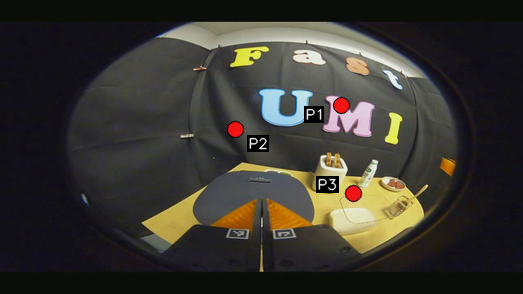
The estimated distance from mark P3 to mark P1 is 0.612 m.
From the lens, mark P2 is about 0.899 m away.
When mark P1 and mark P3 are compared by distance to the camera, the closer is mark P3.
